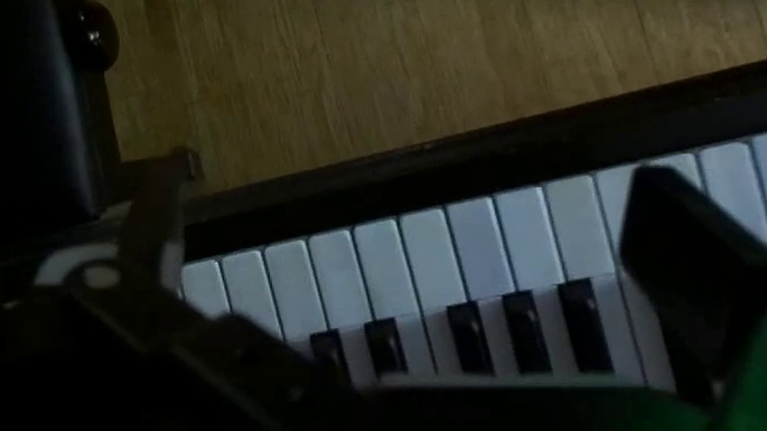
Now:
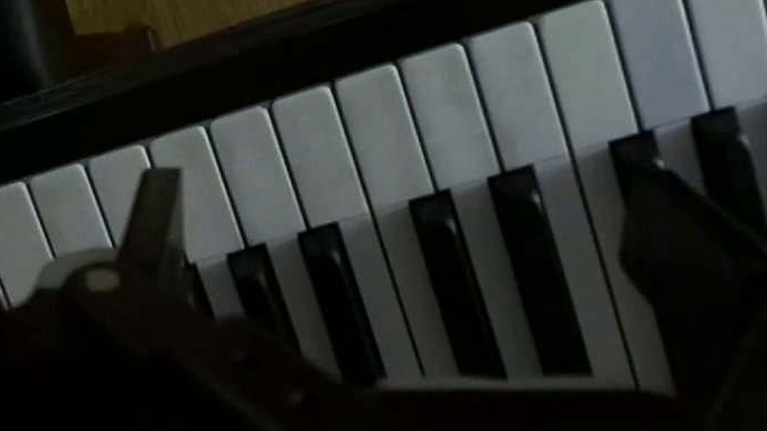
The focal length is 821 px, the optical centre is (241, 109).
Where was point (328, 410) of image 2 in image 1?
on the gripper
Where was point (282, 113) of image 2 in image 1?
[225, 265]
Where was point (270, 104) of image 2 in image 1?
[218, 258]
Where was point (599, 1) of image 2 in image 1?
[436, 210]
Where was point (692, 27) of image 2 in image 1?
[498, 232]
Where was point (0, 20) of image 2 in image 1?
[59, 154]
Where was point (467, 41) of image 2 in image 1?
[349, 228]
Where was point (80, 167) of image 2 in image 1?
hidden
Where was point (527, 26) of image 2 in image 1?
[389, 222]
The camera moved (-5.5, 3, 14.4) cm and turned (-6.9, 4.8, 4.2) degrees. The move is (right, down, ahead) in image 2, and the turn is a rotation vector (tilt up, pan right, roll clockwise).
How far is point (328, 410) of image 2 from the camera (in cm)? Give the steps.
Same point in image 1: it moves with the camera, so can't triangulate
Estimated depth ~ 8.3 cm
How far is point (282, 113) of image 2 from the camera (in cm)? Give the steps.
Same point in image 1: (225, 265)
Lens distortion: small
With the camera's turn undone = (225, 265) rotated by (6.9, -4.8, -4.2) degrees = (164, 168)
Shift in x = 164 - 282 = -118 px
Pixels from centre = 164 - 241 = -77 px
Depth = (focal length * move right - pixels from centre * move ahead) / shift = (821 * (-5.5) - (-77) * 14.4) / (-118) = (-4515.5 - (-1108.8)) / (-118) = -3406.7 / (-118) = 28.9 cm
